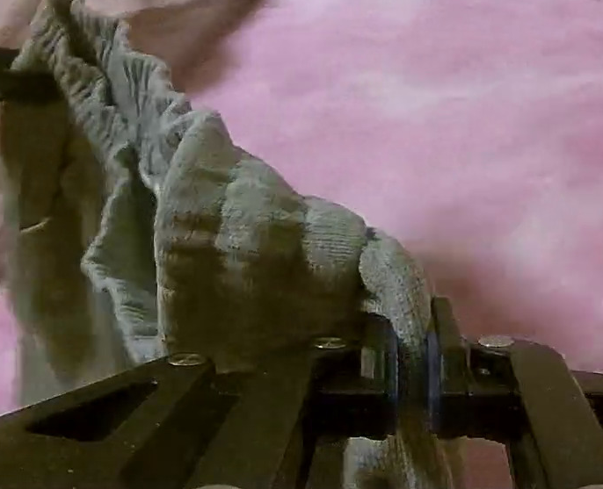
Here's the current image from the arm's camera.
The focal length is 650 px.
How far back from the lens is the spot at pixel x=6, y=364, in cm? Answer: About 72.3 cm
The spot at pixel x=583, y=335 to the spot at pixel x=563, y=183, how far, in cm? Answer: About 9.7 cm
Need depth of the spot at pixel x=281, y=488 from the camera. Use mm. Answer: About 69 mm
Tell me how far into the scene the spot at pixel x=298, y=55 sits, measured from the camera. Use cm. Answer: About 61.7 cm
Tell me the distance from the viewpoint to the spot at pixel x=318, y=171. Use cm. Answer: About 51.6 cm
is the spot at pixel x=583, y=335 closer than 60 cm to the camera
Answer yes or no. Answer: Yes
